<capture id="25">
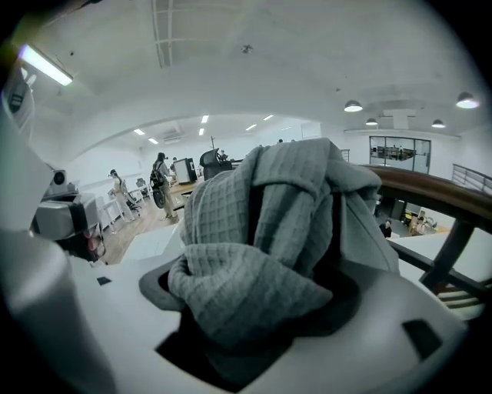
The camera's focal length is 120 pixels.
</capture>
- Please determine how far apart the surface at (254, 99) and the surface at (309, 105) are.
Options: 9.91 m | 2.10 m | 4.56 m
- 2.10 m
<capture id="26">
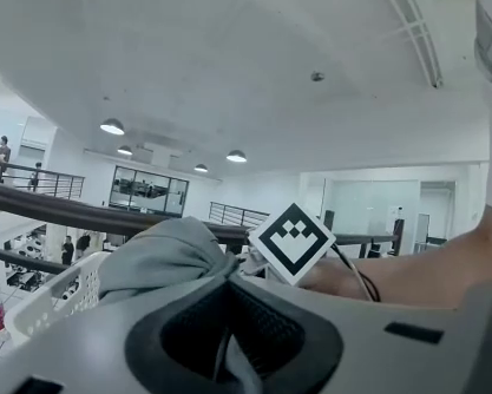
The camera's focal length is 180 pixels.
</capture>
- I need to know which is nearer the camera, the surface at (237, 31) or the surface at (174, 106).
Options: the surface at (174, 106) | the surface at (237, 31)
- the surface at (237, 31)
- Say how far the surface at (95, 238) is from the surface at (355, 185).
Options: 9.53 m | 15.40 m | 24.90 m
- 9.53 m
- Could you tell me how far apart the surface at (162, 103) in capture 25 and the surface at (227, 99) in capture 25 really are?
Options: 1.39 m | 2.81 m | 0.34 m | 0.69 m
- 1.39 m
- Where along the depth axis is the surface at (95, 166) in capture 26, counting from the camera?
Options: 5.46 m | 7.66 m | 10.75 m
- 5.46 m
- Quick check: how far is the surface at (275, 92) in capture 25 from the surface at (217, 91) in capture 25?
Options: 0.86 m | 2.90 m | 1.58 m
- 1.58 m
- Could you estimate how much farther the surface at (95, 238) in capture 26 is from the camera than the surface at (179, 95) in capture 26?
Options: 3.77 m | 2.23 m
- 2.23 m
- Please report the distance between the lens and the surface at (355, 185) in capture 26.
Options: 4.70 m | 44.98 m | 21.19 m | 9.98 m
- 4.70 m
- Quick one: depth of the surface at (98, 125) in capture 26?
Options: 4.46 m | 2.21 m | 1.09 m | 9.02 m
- 4.46 m
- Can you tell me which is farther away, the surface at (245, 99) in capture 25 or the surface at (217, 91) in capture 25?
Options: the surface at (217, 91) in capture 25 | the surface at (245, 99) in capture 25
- the surface at (245, 99) in capture 25
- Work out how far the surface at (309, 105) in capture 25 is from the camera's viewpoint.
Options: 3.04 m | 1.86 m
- 3.04 m
